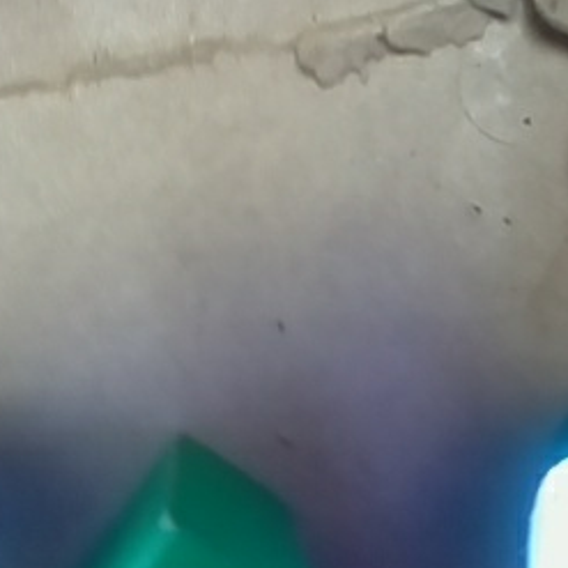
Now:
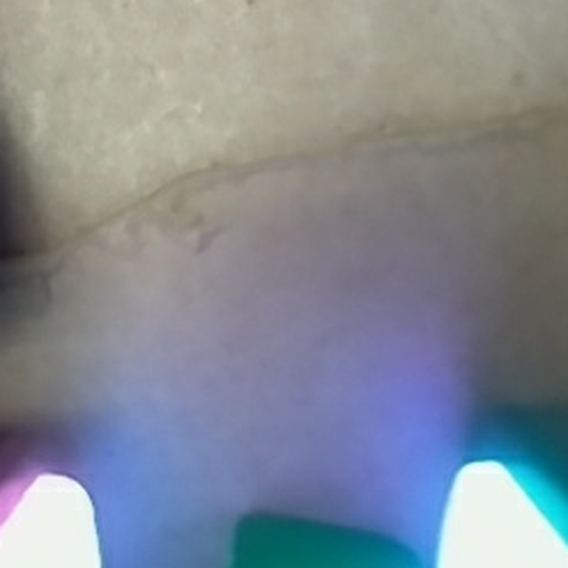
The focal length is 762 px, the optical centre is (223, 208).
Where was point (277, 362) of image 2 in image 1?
[23, 241]
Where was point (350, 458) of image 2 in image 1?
[82, 312]
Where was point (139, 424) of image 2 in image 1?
out of view
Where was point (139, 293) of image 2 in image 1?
out of view
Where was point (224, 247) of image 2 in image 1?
out of view
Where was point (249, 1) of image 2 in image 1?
out of view
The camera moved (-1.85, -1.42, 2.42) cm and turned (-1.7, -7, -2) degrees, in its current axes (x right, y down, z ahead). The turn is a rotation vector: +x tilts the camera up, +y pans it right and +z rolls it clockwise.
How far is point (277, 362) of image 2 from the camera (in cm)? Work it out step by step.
Same point in image 1: (23, 241)
Lens distortion: small
Corrected for the turn = (23, 241) rotated by (1.7, 7, 2) degrees = (119, 213)
Disparity in x = 119 − 277 = -158 px
Pixels from centre = 119 − 223 = -104 px
Depth = (focal length × move right − pixels from centre × move ahead) / disparity = (762 × (-1.85) − (-104) × 2.42) / (-158) = (-1409.7 − (-251.68)) / (-158) = -1158.02 / (-158) = 7.3 cm
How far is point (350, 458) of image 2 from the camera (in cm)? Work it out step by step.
Same point in image 1: (82, 312)
Lens distortion: small
Corrected for the turn = (82, 312) rotated by (1.7, 7, 2) degrees = (174, 284)
Disparity in x = 174 − 350 = -176 px
Pixels from centre = 174 − 223 = -49 px
Depth = (focal length × move right − pixels from centre × move ahead) / disparity = (762 × (-1.85) − (-49) × 2.42) / (-176) = (-1409.7 − (-118.58)) / (-176) = -1291.12 / (-176) = 7.3 cm
